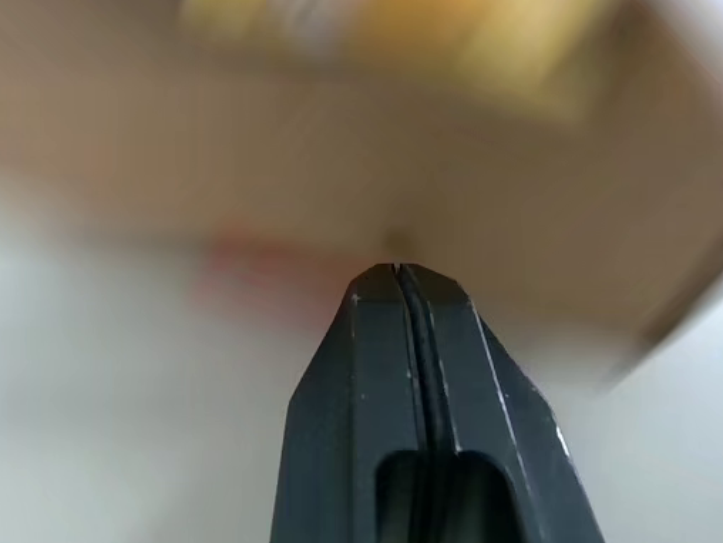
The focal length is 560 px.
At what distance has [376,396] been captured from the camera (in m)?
0.062

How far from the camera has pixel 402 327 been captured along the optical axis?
71 millimetres

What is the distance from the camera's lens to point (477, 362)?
2.61 inches

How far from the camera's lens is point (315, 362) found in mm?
69

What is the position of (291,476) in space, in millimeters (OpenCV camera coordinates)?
(-7, 21, 58)

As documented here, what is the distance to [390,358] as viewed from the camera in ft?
0.216

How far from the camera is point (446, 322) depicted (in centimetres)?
7.1

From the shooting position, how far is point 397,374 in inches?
2.53

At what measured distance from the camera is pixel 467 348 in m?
0.068

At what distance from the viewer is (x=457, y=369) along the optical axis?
0.212ft
